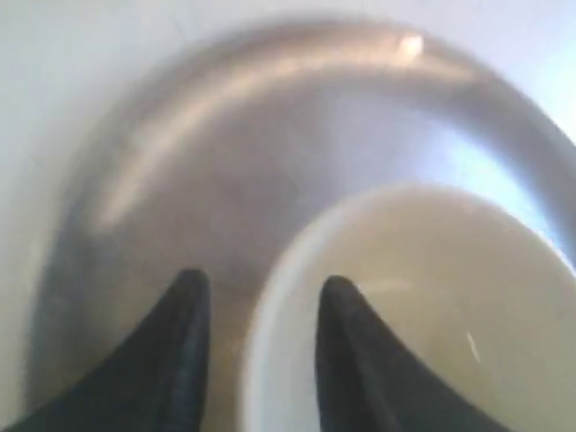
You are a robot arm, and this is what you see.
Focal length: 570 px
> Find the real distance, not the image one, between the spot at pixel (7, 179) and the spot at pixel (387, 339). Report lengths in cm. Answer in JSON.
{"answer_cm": 13.2}
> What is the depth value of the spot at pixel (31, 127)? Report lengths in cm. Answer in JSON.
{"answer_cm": 17.8}
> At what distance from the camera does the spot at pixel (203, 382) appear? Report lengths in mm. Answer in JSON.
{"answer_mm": 112}
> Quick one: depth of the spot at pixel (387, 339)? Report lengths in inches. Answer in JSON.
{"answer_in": 3.7}
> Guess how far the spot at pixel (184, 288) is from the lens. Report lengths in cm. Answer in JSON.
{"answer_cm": 10.7}
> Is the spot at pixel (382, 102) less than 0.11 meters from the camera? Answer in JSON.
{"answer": false}
